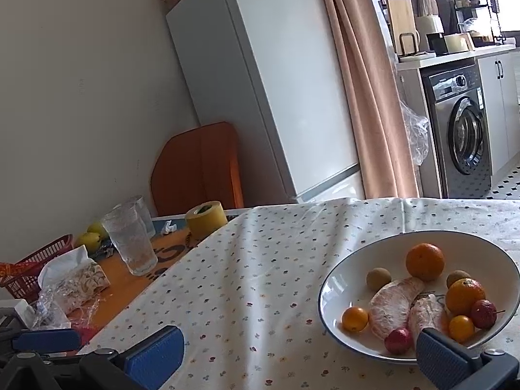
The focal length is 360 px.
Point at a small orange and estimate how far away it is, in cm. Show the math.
Location: (423, 257)
Edge pixels: (417, 278), (432, 244)
Size in pixels = sqrt((432 - 417)^2 + (278 - 244)^2) = 37 px
True size: about 4.0 cm
Depth = focal length * true size / size in pixels = 360 * 4.0 / 37 = 38.9 cm
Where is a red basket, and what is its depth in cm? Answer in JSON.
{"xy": [24, 286], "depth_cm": 65.1}
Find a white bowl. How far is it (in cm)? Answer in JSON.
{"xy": [470, 253], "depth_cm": 37.7}
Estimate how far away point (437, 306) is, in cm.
33.7
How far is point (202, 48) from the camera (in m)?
1.18
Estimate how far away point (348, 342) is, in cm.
30.9
